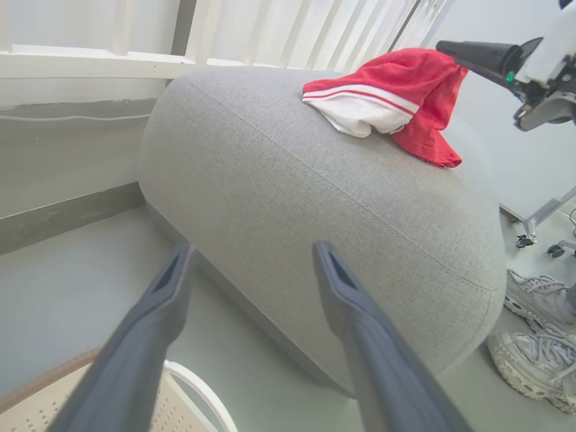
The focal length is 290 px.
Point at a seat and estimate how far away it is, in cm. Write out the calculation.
Location: (307, 192)
Edges: (157, 103), (481, 341)
Apparent size = √((481 − 157)² + (341 − 103)²) = 402 px
True size ≈ 53.0 cm
Distance = focal length × true size ÷ apparent size = 290 × 53.0 ÷ 402 = 38.2 cm
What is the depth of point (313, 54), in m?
1.07
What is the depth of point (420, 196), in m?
0.35
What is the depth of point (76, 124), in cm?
68.6
